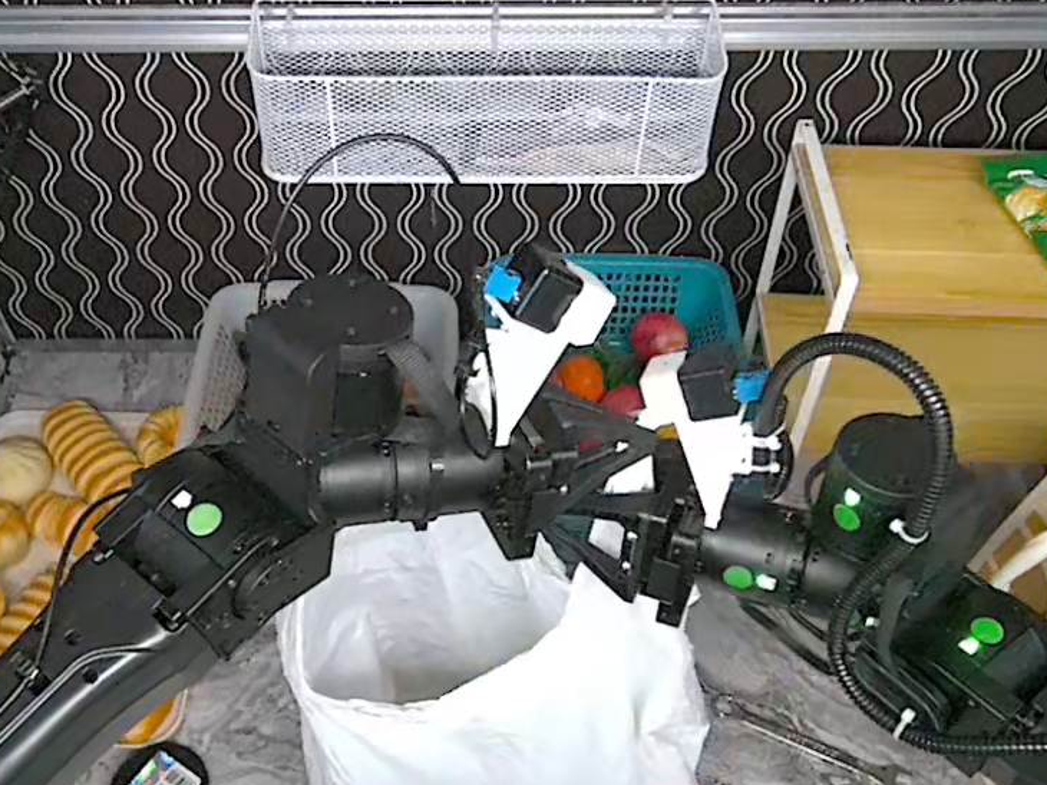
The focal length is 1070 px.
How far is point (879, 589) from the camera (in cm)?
53.6
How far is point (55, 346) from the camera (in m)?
1.24
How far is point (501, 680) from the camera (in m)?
0.68
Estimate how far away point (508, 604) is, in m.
0.86
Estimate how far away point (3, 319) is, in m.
1.24
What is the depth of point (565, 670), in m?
0.68
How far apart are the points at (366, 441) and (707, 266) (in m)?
0.78
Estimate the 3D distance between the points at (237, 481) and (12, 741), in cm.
14.5
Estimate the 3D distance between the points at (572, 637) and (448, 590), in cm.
19.3
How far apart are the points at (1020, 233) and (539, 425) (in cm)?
53.4
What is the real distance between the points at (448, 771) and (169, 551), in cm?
36.9
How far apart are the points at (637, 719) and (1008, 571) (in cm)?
28.4
